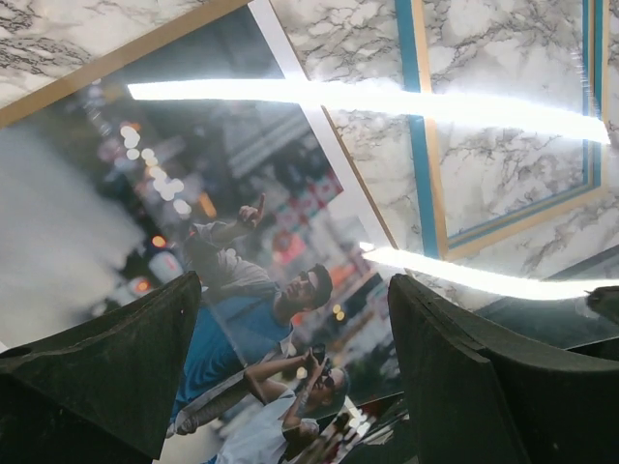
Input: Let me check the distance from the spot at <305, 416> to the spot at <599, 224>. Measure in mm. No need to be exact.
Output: 537 mm
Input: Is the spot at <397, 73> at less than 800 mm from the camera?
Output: Yes
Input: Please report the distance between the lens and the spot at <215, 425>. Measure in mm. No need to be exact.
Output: 313 mm
